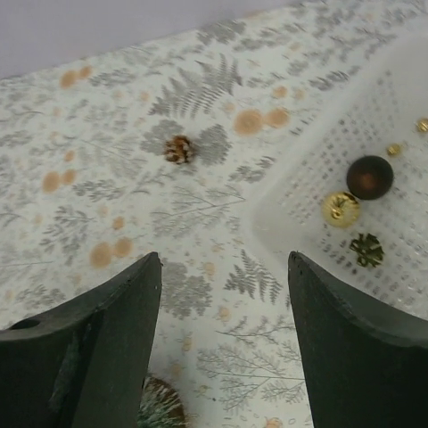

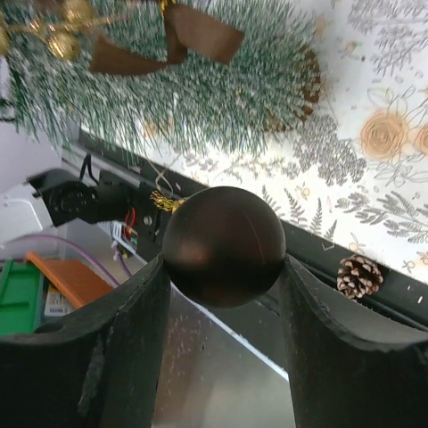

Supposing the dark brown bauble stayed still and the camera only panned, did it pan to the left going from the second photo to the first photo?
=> yes
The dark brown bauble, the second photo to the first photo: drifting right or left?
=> right
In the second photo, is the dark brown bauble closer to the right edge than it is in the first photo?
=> no
